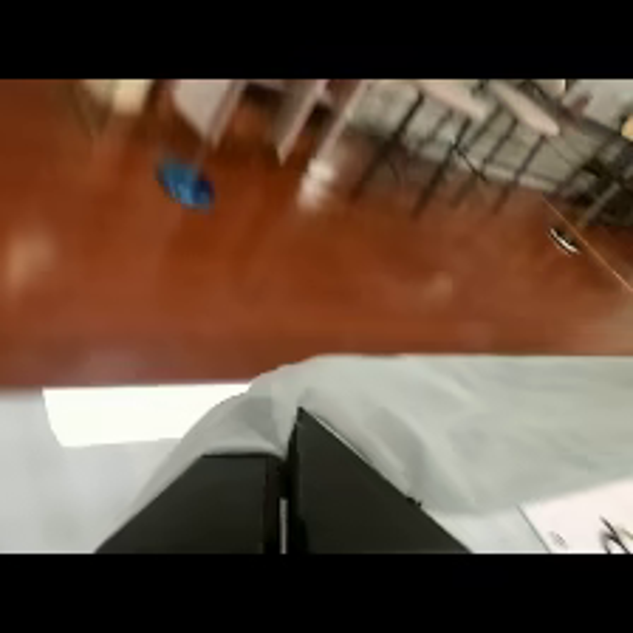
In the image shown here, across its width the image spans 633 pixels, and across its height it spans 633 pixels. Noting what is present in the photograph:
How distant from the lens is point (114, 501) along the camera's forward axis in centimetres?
79.4
